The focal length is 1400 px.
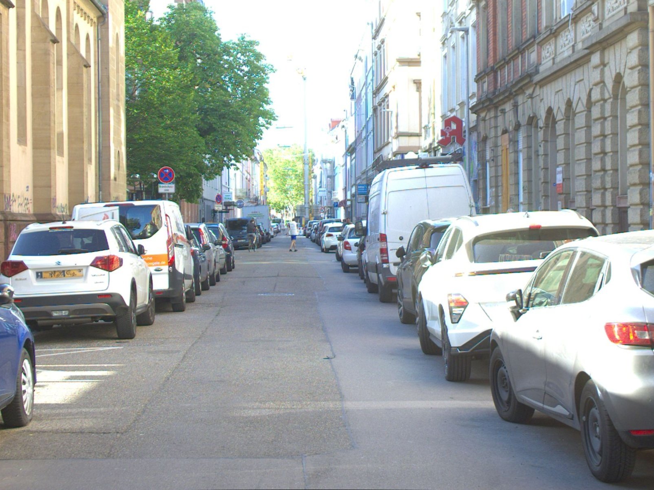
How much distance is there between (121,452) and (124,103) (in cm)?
4154

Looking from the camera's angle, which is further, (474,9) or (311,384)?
(474,9)

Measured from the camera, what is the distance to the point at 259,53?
225 ft

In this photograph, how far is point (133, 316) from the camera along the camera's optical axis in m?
18.3

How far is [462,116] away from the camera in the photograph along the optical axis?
4934 centimetres

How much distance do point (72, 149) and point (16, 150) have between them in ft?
34.8

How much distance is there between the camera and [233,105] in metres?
66.0

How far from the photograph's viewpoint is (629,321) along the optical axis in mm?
8072

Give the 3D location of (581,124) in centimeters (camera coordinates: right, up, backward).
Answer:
(525, 246, -2890)

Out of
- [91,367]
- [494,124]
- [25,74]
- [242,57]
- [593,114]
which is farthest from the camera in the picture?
[242,57]

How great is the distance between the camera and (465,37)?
1884 inches

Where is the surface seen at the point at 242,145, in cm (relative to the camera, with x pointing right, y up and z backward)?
(-402, 468, -6617)

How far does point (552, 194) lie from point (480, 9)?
562 inches

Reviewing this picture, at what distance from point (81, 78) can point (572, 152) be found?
746 inches

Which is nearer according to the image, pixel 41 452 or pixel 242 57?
pixel 41 452

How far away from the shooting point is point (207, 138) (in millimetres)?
64593

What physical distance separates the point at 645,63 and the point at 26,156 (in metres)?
17.8

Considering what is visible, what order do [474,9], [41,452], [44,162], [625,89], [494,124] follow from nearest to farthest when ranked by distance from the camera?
1. [41,452]
2. [625,89]
3. [44,162]
4. [494,124]
5. [474,9]

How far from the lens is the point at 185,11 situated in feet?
227

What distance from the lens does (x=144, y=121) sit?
57.5 meters

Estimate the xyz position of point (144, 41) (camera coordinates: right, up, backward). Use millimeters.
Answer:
(-7295, 8076, -55679)

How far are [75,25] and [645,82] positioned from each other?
80.1 feet

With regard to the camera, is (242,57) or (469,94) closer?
(469,94)
